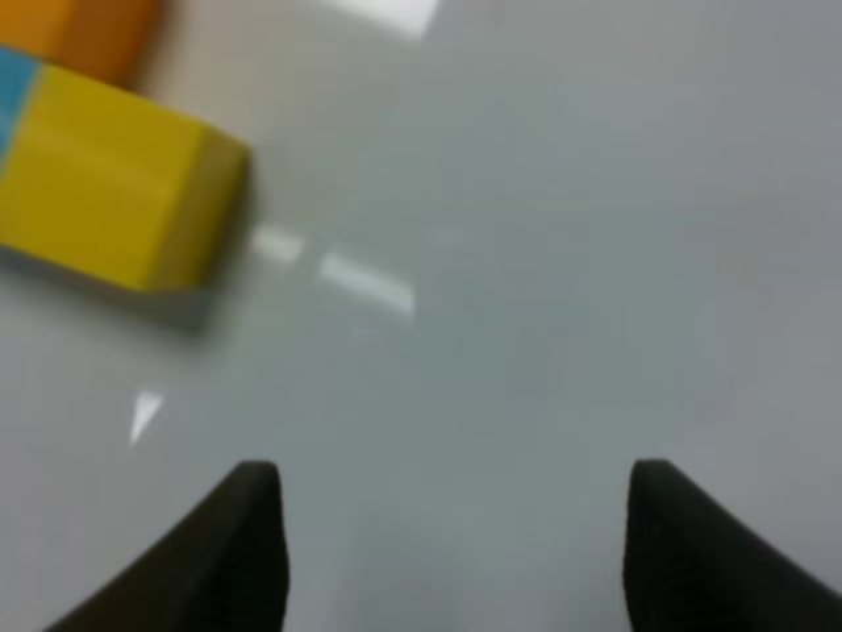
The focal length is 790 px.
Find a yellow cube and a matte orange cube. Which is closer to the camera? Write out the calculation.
Yellow cube: pixel (119, 184), depth: about 20.0 cm
Matte orange cube: pixel (95, 38), depth: about 22.0 cm
Comparison: 20.0 < 22.0
Closer: yellow cube
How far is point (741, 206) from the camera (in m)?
0.250
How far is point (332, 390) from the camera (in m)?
0.248
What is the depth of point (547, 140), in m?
0.249
